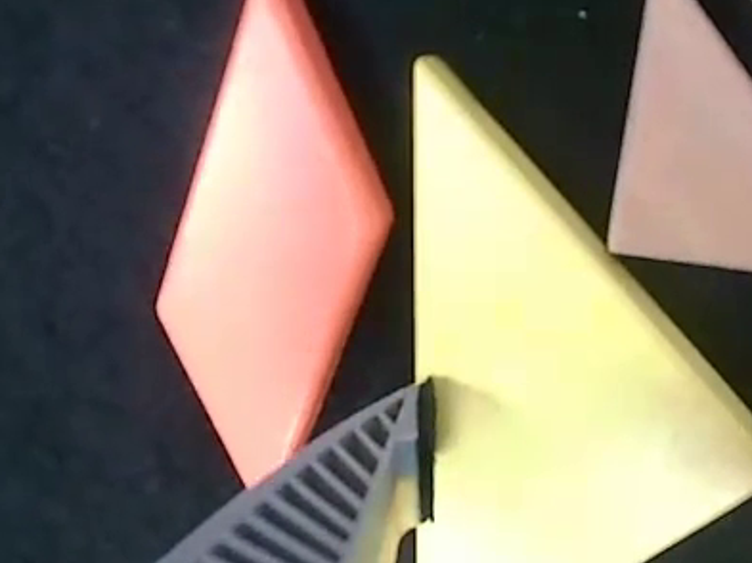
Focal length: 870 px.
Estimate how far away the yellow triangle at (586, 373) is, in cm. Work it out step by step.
True span ≈ 3.7 cm
Edges: (419, 375), (714, 373)
Span in the image = sqrt((714 - 419)^2 + (375 - 373)^2) = 295 px
Depth = focal length * true span / span in the image = 870 * 3.7 / 295 = 10.9 cm
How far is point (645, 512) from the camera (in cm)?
11.3
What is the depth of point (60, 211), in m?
0.11
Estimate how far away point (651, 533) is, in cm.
11.4
